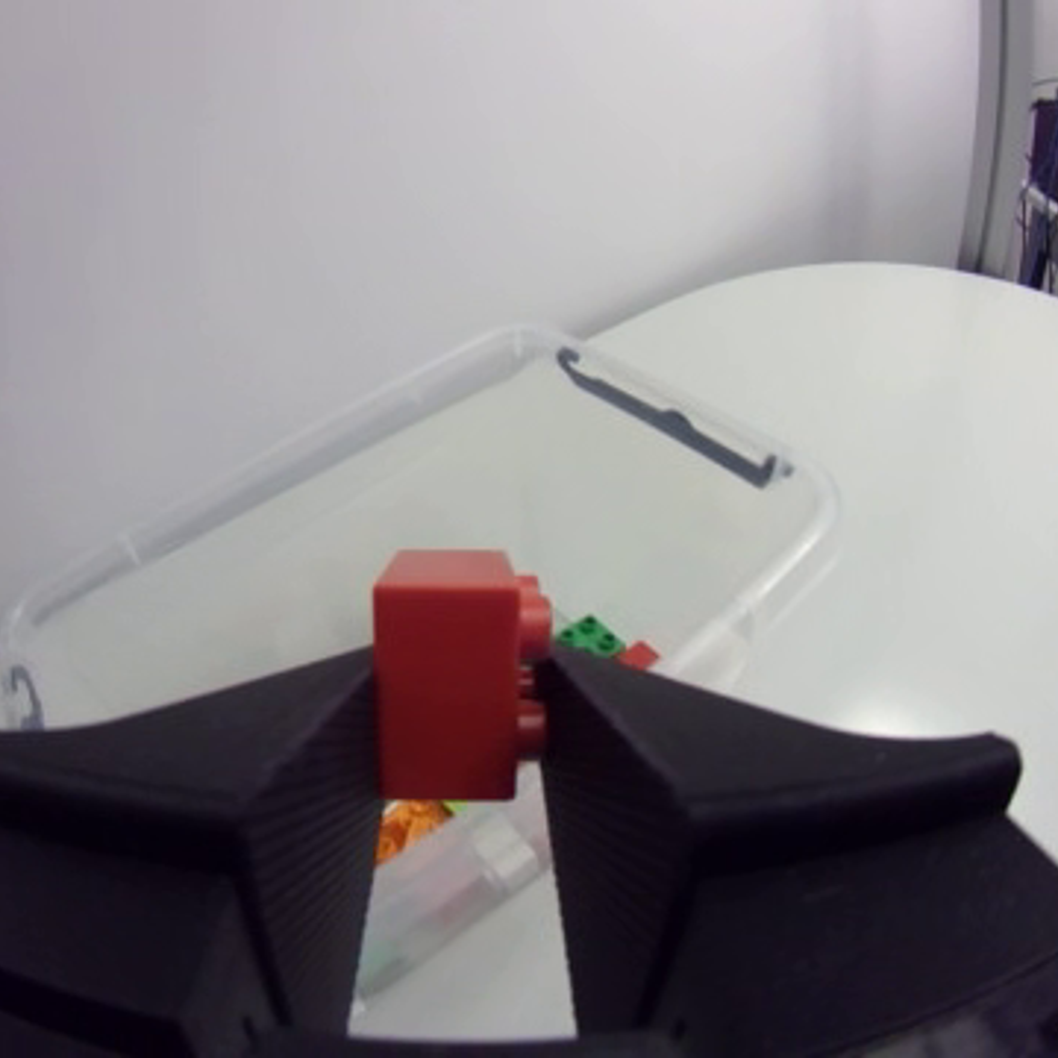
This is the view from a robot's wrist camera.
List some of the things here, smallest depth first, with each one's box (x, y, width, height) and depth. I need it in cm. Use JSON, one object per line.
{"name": "orange toy brick", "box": [373, 550, 177, 249], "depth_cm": 8.5}
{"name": "green toy brick", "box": [555, 614, 71, 44], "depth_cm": 35.5}

